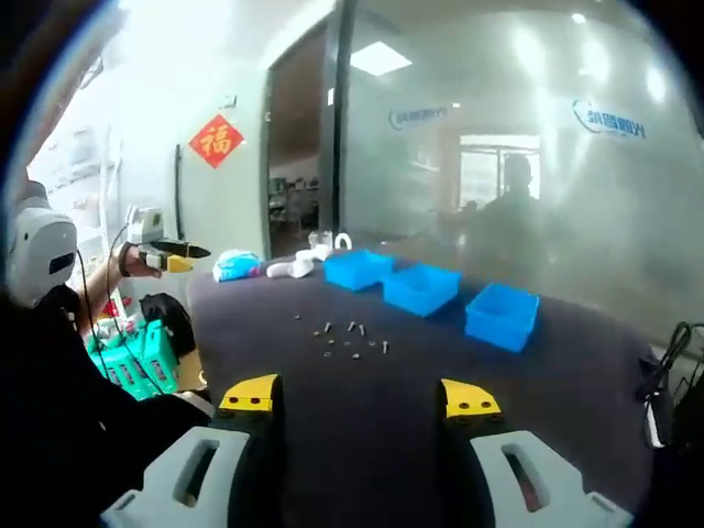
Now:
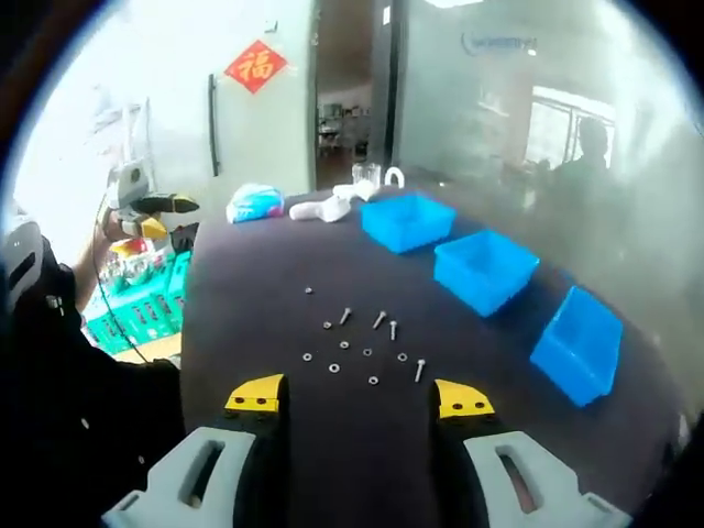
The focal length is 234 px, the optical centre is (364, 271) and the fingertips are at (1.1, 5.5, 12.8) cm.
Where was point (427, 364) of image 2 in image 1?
[389, 344]
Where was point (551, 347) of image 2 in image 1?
[477, 318]
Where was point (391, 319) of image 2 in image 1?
[359, 324]
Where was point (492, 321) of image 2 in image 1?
[431, 318]
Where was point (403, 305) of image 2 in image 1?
[364, 319]
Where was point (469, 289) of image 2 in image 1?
[409, 300]
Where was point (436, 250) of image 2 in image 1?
[382, 279]
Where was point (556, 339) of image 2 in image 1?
[479, 312]
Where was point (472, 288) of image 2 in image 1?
[411, 299]
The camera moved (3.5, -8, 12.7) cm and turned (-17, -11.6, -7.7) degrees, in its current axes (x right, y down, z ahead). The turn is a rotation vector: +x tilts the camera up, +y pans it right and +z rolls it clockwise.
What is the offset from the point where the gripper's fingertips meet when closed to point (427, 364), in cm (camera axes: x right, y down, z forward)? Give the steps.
Match in image 1: (389, 344)
Lens distortion: small
With the camera's turn undone = (389, 344) rotated by (17, 11.6, 7.7) degrees = (431, 279)
Disparity in y = 279 - 364 = -85 px
Pixels from centre = 279 - 271 = 8 px
Depth = (focal length × move down - pixels from centre × move ahead) / disparity = (234 × (-8) - 8 × 12.7) / (-85) = (-1872 - 101.6) / (-85) = -1973.6 / (-85) = 23.2 cm
Right of the camera ≈ 6.7 cm
Down from the camera ≈ 10.0 cm
Offset = (right, down, depth) - fingertips = (6.7, 10.0, 23.2) - (1.1, 5.5, 12.8) = (5.6, 4.5, 10.4) cm
Would closing now pinch that exact spot? no
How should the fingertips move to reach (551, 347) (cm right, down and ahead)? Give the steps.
Match in image 1: (477, 318)
Lens distortion: too large to triangulate
Depth ≈ 18.9 cm
Right of the camera ≈ 20.9 cm
Down from the camera ≈ 8.5 cm
Offset = (right, down, depth) - fingertips = (20.9, 8.5, 18.9) - (1.1, 5.5, 12.8) = (19.8, 3.0, 6.1) cm
Would closing now pinch that exact spot? no
